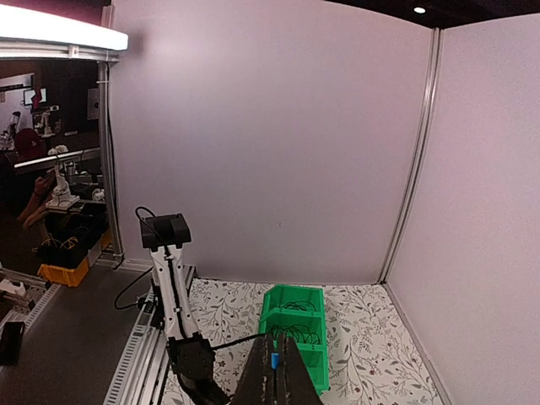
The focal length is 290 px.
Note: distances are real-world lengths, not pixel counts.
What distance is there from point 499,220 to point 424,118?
17.38 inches

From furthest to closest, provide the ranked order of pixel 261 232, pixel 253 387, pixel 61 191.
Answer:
pixel 61 191 > pixel 261 232 > pixel 253 387

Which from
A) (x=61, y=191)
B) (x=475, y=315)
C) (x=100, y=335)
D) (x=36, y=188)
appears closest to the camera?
(x=475, y=315)

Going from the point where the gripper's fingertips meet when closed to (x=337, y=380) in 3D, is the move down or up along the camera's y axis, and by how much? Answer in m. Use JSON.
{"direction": "down", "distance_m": 0.406}

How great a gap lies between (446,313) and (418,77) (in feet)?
2.362

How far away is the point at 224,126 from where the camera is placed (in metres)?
0.830

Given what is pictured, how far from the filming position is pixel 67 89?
0.781 metres

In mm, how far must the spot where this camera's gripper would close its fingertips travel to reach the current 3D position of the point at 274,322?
727

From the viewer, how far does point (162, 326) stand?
0.728 meters

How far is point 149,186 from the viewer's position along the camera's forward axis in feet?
2.930

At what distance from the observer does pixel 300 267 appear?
103.6 cm

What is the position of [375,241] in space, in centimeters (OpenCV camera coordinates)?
(38.4, 15.2, 101.2)

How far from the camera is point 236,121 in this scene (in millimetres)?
826

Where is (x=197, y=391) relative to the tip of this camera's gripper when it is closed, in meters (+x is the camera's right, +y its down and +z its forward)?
(-0.124, 0.265, 0.304)

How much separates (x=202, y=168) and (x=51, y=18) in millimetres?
613

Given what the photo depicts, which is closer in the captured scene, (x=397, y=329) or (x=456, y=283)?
(x=456, y=283)

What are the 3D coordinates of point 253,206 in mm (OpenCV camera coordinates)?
(-57, 19, 936)

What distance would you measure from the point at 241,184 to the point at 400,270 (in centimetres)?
64.2

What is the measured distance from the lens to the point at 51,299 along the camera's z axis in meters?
0.718

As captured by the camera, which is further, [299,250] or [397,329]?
[299,250]

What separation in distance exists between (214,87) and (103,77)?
0.357 meters

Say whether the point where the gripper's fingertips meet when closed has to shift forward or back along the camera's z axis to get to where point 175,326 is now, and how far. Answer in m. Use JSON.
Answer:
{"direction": "forward", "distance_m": 0.371}

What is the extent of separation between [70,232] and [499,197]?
1.288m

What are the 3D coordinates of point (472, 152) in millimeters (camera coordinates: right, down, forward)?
(523, -126, 617)

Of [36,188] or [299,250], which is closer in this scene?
[299,250]

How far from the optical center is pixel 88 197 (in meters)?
1.369

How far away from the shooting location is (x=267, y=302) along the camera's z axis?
2.732 ft
